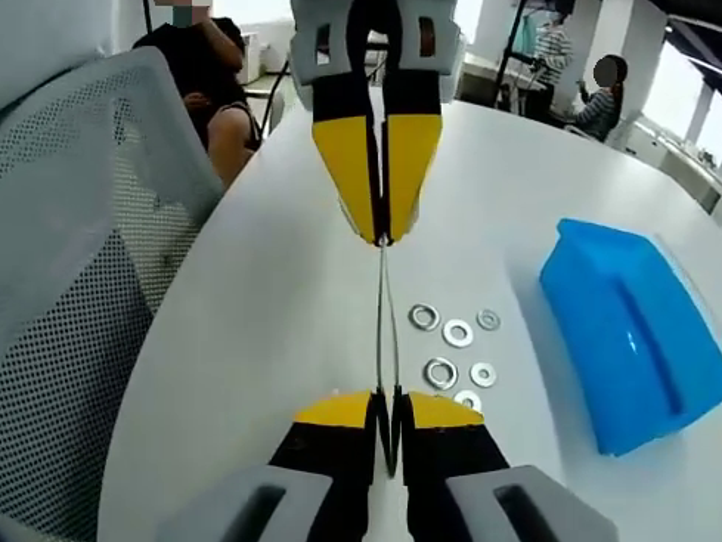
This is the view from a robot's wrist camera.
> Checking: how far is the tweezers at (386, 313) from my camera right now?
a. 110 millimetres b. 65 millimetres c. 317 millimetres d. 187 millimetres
d
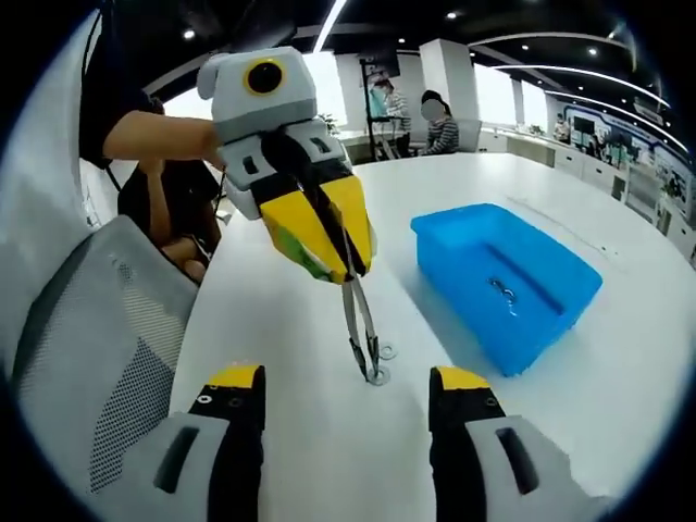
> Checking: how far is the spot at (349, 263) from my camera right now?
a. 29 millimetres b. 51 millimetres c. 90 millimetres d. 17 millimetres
c
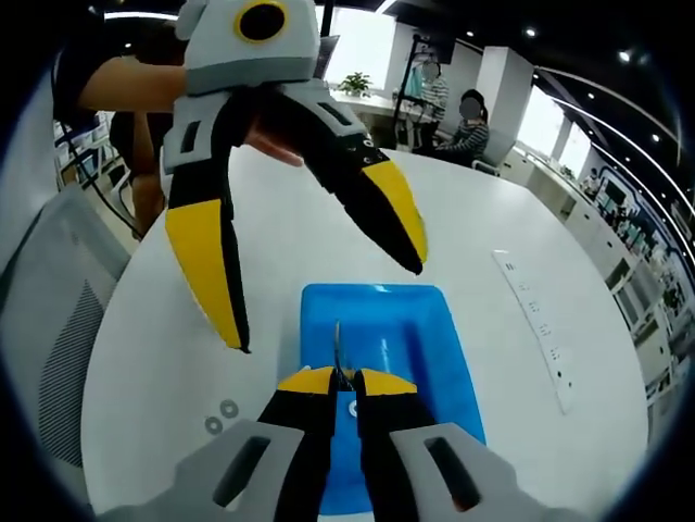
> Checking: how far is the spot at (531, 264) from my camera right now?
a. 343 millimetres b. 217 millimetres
a
